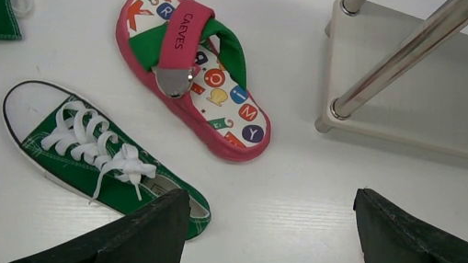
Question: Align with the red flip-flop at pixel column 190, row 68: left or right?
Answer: For the red flip-flop at pixel column 190, row 68, it's left.

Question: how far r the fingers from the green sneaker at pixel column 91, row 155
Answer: Approximately 28.0 centimetres.

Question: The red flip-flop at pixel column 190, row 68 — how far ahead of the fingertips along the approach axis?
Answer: 24.6 centimetres in the pointing direction.

